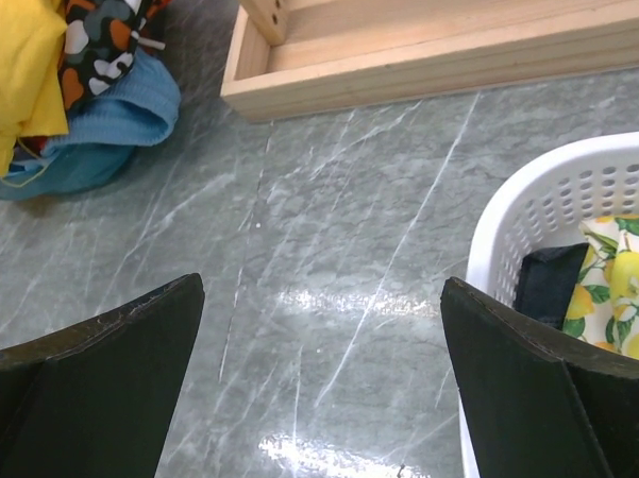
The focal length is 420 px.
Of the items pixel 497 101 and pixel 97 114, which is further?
pixel 97 114

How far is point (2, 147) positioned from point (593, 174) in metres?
0.483

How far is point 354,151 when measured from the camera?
1.265ft

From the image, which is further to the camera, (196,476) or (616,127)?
(196,476)

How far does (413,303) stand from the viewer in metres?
0.320

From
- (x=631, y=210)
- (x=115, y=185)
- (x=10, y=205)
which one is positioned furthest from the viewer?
(x=10, y=205)

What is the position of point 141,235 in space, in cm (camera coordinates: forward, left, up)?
(47.4, 19.9, 0.4)

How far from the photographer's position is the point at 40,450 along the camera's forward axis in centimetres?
7.2

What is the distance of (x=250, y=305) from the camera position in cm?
38.4

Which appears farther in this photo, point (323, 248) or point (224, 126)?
point (224, 126)

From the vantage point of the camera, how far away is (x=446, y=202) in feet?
1.091

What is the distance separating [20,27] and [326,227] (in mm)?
291

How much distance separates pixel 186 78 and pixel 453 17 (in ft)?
1.077

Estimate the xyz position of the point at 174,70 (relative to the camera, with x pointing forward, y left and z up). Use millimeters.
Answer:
(545, 188, 219)

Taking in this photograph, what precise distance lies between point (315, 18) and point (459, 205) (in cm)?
27.4

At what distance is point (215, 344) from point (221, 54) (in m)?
0.348

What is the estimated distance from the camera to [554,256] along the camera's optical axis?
26.4cm

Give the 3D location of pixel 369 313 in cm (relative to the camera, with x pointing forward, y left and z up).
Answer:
(33.3, -4.0, -6.0)

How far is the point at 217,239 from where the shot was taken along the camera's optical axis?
1.394 ft

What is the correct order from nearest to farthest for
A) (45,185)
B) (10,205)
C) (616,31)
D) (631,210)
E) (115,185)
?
(631,210) → (616,31) → (45,185) → (115,185) → (10,205)

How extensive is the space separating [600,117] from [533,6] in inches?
4.72

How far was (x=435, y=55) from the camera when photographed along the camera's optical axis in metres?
0.320

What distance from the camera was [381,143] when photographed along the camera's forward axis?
37.5cm
